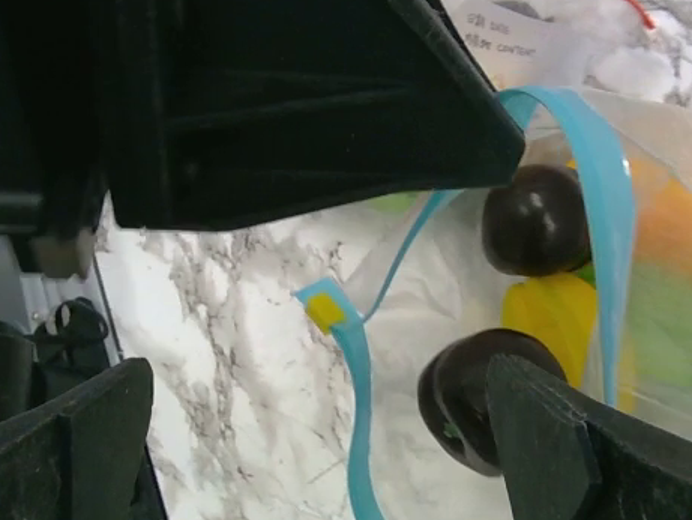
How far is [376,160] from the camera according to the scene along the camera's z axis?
12.4 cm

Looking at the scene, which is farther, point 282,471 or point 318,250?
point 318,250

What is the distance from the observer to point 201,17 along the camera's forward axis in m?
0.099

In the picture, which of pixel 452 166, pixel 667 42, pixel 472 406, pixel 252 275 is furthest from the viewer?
pixel 252 275

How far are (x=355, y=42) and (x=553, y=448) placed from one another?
80 mm

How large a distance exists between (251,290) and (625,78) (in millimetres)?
310

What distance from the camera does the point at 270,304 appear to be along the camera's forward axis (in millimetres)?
463

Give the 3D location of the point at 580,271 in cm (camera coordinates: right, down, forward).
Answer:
(12.2, 0.6, 30.6)

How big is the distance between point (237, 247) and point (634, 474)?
1.444 ft

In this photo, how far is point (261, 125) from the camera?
11.3cm

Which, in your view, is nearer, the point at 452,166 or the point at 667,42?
the point at 452,166

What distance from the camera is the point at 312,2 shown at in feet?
0.330

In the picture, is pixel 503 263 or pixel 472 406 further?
pixel 503 263

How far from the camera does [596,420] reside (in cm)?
9.5

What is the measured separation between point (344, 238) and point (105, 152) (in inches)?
14.02

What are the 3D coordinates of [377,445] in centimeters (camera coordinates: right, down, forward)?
(2.1, 12.5, 39.2)

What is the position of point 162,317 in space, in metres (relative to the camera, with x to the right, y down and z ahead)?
(-0.157, 0.050, 0.506)

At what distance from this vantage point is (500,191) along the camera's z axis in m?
0.301

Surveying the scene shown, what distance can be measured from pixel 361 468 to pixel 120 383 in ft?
0.959

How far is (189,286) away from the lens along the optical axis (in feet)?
1.651

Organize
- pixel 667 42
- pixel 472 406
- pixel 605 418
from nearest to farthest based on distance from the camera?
pixel 605 418, pixel 472 406, pixel 667 42

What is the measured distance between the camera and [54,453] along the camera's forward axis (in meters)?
0.093
